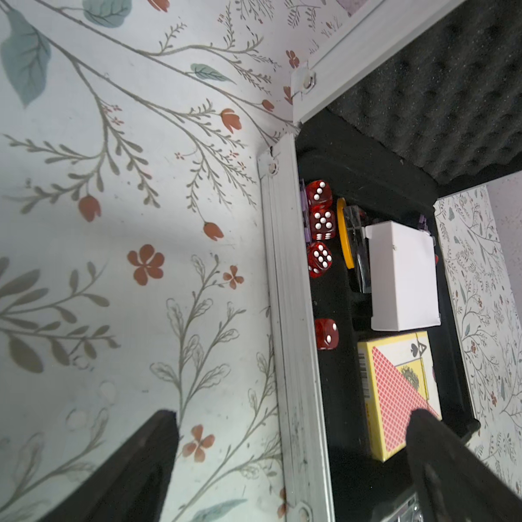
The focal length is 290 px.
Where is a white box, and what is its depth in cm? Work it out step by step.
Location: (401, 251)
Endpoints: (399, 224), (406, 329)
Size in pixels = sqrt((406 - 399)^2 + (329 - 224)^2) = 105 px
True size: about 7.1 cm
Depth = focal length * true size / size in pixels = 290 * 7.1 / 105 = 19.6 cm
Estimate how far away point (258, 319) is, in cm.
16.5
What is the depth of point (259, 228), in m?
0.182
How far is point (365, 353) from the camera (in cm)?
18.7
